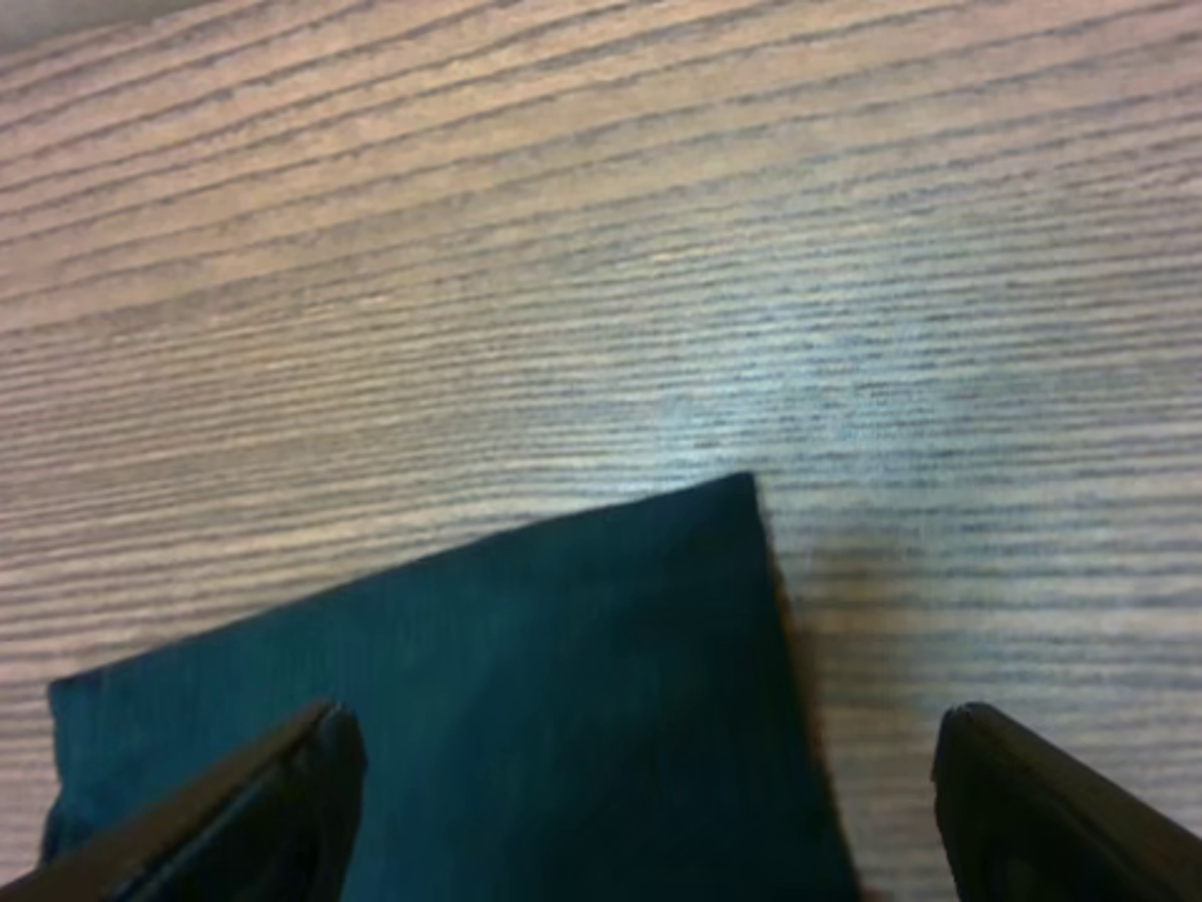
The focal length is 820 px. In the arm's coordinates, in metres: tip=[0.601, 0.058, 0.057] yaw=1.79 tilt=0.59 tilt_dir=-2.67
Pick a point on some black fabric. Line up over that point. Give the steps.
Black fabric: at (557, 667)
Where the gripper would land: (697, 678)
Gap right in the image ≈ -0.027 m
Gap up in the image ≈ 0.002 m
Image right, in the arm's axes = (cos(yaw), sin(yaw)) = (cos(1.79), sin(1.79)) = (-0.217, 0.976)
Image up, in the arm's axes = (-sin(yaw), cos(yaw)) = (-0.976, -0.217)
Move = gap right × image right + gap up × image up = -0.027 × (-0.217, 0.976) + 0.002 × (-0.976, -0.217) = (0.004, -0.027) m
Target = tip + move = (0.601, 0.058) + (0.004, -0.027) = (0.605, 0.031) m
Distance to move = √(0.004² + (-0.027)²) = 0.027 m
Already lined up (within 0.02 m)? 0.027 ≥ 0.02, so no
